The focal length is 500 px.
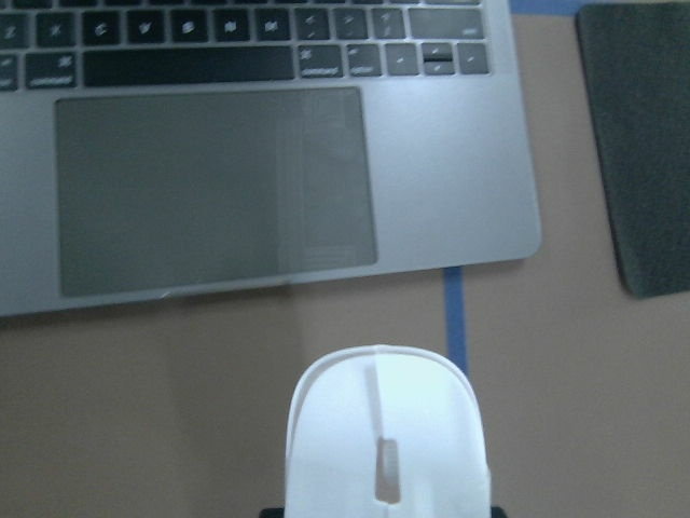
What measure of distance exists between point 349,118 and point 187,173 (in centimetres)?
7.9

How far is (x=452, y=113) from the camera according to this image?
24.5 centimetres

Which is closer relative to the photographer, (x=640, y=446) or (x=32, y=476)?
(x=32, y=476)

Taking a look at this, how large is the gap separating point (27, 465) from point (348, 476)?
0.474ft

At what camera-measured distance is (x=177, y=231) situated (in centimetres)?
21.9

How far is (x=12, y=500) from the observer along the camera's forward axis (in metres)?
0.202

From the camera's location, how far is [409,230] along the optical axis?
0.235m

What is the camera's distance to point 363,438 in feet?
0.494

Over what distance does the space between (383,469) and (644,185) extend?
214 millimetres

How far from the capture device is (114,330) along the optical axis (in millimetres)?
215

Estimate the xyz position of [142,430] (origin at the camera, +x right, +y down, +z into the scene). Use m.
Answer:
(-0.086, 0.072, 0.213)

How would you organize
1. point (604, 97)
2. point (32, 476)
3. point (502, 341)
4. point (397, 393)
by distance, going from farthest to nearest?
point (604, 97), point (502, 341), point (32, 476), point (397, 393)

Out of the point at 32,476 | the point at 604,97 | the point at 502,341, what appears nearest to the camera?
the point at 32,476

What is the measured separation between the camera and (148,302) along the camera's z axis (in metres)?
0.218

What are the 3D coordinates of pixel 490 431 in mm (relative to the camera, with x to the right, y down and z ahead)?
(69, 81, 237)

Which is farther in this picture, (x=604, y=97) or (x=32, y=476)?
(x=604, y=97)

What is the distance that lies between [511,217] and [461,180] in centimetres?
3.0

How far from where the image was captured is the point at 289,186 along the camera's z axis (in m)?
0.228

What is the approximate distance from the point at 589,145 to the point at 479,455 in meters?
0.179

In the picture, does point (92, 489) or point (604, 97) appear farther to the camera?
point (604, 97)

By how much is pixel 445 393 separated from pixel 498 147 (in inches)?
5.44

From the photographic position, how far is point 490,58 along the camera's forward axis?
0.252 m

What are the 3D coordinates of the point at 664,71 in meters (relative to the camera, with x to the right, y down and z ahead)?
(0.177, -0.105, 0.275)
